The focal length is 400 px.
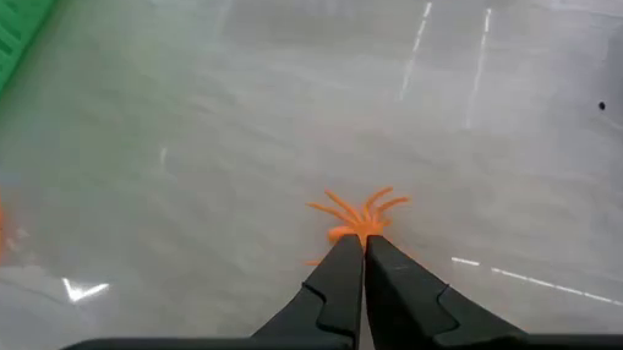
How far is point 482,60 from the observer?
0.439 ft

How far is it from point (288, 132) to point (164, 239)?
55 mm

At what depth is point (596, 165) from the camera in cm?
11.6

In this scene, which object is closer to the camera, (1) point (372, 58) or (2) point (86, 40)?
(1) point (372, 58)

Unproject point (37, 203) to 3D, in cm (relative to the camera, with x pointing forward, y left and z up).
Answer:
(14.8, 9.9, -1.0)

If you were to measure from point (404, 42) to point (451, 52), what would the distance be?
0.017m

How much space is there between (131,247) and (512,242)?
0.121m

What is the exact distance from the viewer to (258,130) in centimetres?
14.1

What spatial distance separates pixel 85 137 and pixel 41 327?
2.65 inches

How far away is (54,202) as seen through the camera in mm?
146

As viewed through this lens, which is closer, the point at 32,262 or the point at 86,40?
the point at 32,262

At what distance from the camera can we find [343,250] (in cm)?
9.3

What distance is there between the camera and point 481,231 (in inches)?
4.59

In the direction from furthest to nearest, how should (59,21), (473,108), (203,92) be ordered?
(59,21) > (203,92) > (473,108)

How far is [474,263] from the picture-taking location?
114mm

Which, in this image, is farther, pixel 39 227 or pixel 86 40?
pixel 86 40

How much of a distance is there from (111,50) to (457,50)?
13.3cm

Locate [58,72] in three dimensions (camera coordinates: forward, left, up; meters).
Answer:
(0.165, 0.101, 0.041)

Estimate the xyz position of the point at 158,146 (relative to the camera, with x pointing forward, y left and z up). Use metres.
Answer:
(0.146, 0.054, 0.010)

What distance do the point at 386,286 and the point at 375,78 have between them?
82mm

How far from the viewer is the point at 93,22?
171mm

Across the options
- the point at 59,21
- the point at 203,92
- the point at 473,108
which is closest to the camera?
the point at 473,108

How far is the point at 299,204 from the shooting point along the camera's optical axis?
0.130 m
